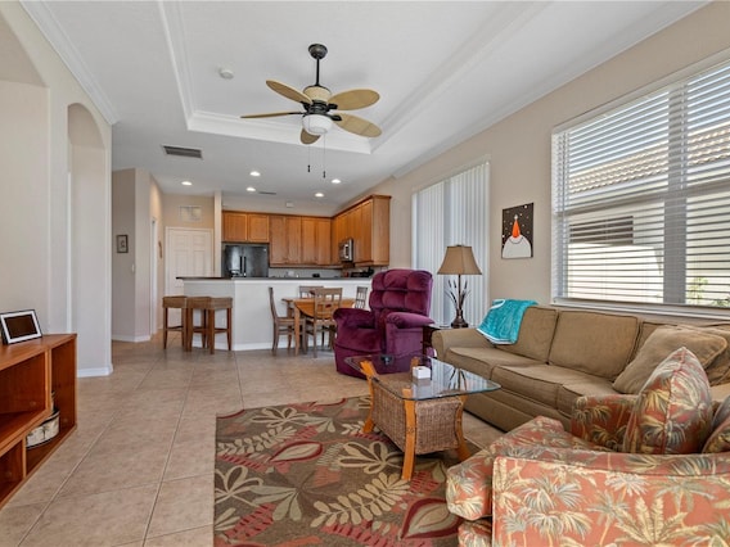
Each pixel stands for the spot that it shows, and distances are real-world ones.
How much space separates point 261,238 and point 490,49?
243 inches

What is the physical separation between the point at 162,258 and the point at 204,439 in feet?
19.3

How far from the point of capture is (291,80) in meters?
3.57

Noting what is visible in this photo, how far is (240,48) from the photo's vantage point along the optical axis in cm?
304

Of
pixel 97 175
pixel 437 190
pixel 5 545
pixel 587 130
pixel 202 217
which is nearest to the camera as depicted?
pixel 5 545

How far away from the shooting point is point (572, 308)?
299 centimetres

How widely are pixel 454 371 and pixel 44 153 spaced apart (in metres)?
3.28

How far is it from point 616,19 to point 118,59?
11.7 ft

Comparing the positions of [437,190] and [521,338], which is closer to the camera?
[521,338]

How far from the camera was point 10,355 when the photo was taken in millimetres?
1938

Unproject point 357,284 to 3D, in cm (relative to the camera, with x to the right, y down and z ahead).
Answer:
(-12, 18, 615)

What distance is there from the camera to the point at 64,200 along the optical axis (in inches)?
115

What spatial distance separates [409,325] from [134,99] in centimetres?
345

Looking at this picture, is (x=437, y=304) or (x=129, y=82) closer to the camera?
(x=129, y=82)

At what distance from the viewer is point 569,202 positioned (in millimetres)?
3123

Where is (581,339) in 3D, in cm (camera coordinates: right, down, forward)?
(152, 46, 261)

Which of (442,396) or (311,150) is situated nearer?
(442,396)

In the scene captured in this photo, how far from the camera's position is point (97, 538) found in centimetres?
158

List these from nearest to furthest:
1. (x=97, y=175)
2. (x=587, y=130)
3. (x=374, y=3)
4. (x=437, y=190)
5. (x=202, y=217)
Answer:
(x=374, y=3), (x=587, y=130), (x=97, y=175), (x=437, y=190), (x=202, y=217)

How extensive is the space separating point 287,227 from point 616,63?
652 centimetres

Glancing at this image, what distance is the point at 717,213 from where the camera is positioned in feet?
7.20

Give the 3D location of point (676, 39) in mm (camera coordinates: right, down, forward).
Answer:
(1957, -1473, 2336)

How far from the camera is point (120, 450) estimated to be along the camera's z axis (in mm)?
2361
